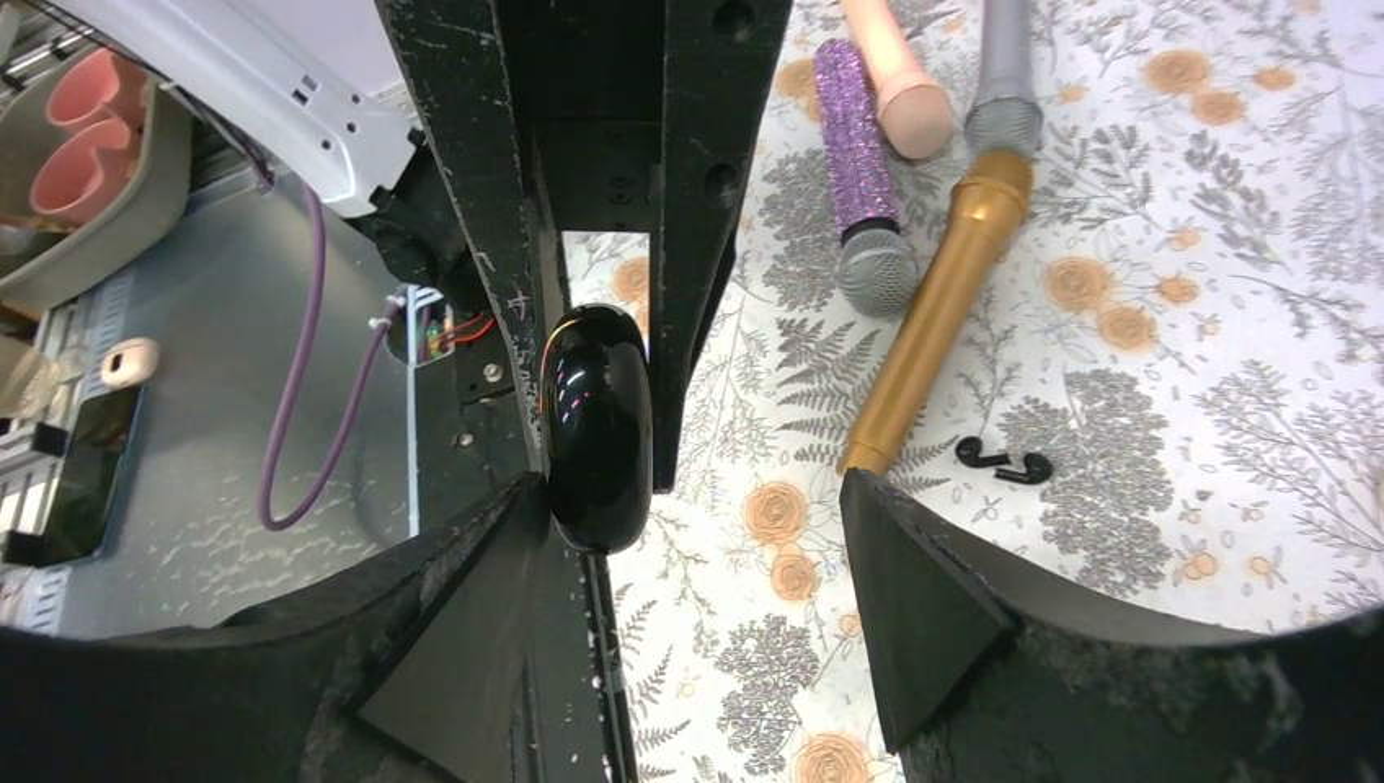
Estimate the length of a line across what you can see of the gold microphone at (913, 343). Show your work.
True size ~ 23.0 cm
Edge pixels: (844, 472), (1016, 154)
Apparent size = sqrt((1016 - 844)**2 + (472 - 154)**2) = 362 px
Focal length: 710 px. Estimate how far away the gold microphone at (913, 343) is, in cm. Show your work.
Depth = focal length * true size / apparent size = 710 * 23.0 / 362 = 45.1 cm
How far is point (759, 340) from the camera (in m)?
0.491
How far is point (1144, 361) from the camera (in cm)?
41.1
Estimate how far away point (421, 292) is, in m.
0.605
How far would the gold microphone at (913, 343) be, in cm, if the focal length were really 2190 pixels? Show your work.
Depth = focal length * true size / apparent size = 2190 * 23.0 / 362 = 139.1 cm
